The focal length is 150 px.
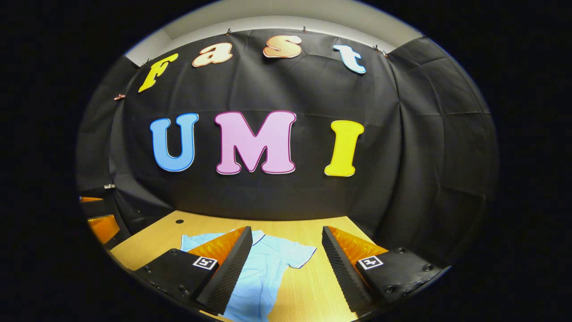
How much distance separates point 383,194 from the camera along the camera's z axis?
2.257 feet

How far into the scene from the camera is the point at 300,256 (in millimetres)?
432

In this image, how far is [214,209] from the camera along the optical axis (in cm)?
70.0

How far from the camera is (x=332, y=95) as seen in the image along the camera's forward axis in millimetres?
590

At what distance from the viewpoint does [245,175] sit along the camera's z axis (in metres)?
0.63

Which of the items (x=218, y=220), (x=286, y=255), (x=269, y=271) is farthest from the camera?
(x=218, y=220)

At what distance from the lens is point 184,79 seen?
19.57 inches

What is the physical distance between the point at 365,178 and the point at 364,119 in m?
0.35

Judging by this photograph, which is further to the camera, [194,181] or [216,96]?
[194,181]

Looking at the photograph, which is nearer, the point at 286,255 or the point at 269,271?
the point at 269,271

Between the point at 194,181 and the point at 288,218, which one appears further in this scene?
the point at 288,218

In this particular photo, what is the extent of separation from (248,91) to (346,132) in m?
0.51

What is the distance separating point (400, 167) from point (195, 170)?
3.616 feet

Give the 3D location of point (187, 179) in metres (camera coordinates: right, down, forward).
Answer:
(-0.523, 0.089, 0.615)

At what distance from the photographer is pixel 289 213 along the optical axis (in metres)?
0.72

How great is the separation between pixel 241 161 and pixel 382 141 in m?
0.73

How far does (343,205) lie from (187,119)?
96.2 cm

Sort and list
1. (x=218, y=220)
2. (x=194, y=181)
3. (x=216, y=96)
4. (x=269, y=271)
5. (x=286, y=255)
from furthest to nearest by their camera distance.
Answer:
(x=218, y=220)
(x=194, y=181)
(x=216, y=96)
(x=286, y=255)
(x=269, y=271)

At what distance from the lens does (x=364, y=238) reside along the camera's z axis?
0.49m

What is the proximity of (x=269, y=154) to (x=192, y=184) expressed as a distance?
448mm

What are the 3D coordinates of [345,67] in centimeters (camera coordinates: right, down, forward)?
(32.3, -61.1, 57.0)

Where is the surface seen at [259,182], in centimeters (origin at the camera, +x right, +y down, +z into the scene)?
(-12.6, 9.3, 64.5)

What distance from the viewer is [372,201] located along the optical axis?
2.274 ft
